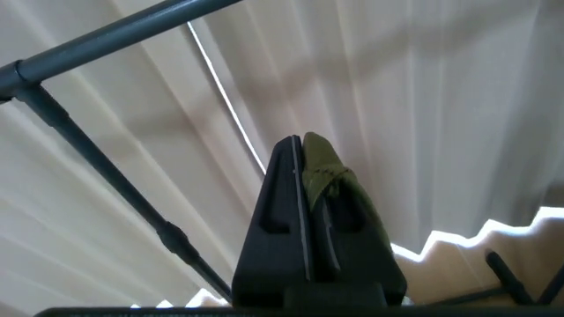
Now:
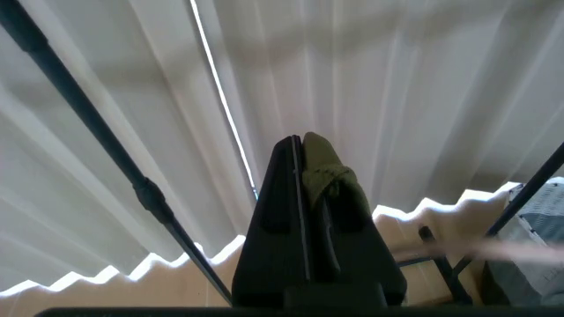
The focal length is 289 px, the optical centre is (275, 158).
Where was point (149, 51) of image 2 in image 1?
[173, 103]
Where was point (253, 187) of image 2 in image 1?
hidden
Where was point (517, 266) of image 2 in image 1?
out of view
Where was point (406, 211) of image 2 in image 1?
[468, 236]
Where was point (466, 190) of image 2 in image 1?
[541, 208]
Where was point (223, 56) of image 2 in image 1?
[238, 99]
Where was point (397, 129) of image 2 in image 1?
[436, 146]
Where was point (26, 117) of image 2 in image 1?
[81, 172]
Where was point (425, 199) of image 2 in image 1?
[489, 221]
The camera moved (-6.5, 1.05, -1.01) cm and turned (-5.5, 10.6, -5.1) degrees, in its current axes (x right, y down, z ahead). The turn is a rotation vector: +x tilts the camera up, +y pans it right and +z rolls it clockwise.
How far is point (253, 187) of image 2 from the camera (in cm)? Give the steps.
Same point in image 1: hidden, so can't triangulate
Depth by eye ≈ 88.1 cm
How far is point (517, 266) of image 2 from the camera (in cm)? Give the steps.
Same point in image 1: out of view, so can't triangulate
Depth by eye ≈ 73.6 cm
